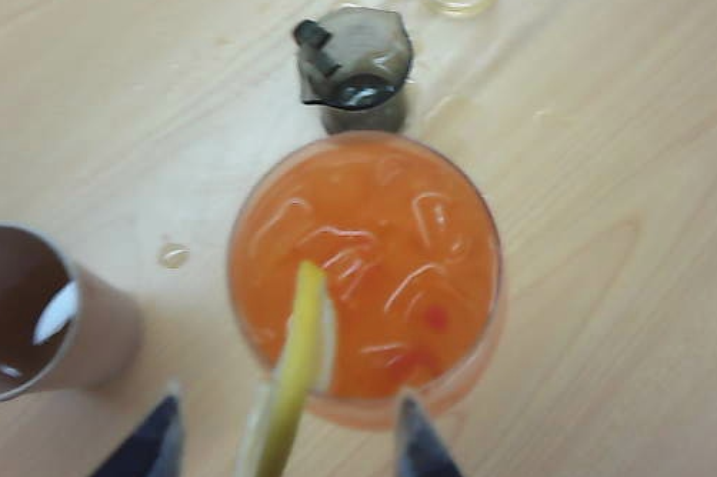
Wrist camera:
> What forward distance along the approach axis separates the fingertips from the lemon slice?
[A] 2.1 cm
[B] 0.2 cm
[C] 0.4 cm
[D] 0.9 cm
[A] 2.1 cm
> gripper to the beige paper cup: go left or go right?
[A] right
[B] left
[B] left
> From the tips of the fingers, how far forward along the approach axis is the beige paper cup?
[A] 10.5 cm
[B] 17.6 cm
[B] 17.6 cm
